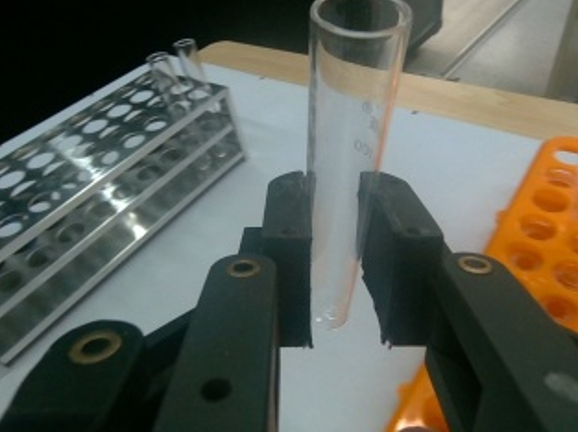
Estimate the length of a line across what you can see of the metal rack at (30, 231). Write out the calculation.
Actual size: about 11.2 cm
Opposite edges: (19, 149), (118, 261)
Size in the image = sqrt((118 - 19)^2 + (261 - 149)^2) = 149 px
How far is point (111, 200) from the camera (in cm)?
28.6
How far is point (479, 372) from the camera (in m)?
0.058
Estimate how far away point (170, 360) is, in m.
0.066
